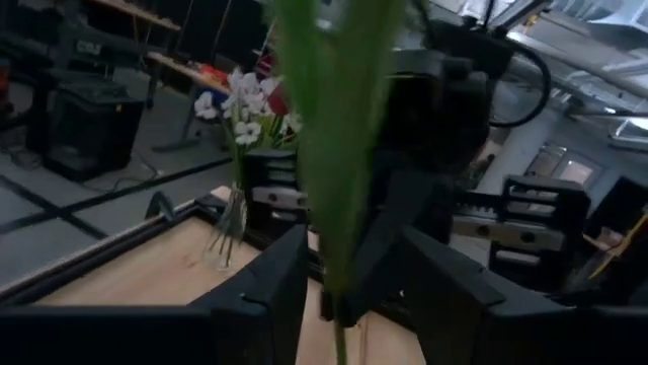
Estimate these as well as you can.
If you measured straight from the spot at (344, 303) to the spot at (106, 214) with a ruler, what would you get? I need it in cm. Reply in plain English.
Straight-line distance, the spot at (344, 303) to the spot at (106, 214): 219 cm.
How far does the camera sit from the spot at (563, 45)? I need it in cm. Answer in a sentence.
Relative to the camera, the spot at (563, 45) sits at a depth of 372 cm.
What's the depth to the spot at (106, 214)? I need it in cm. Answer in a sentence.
From where the picture was taken, the spot at (106, 214) is about 189 cm away.
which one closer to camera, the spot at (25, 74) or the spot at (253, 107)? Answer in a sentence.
Of the spot at (25, 74) and the spot at (253, 107), the lower depth value goes to the spot at (253, 107).
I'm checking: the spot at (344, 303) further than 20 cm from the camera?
no
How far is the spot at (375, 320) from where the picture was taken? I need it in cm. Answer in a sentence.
Relative to the camera, the spot at (375, 320) sits at a depth of 60 cm.
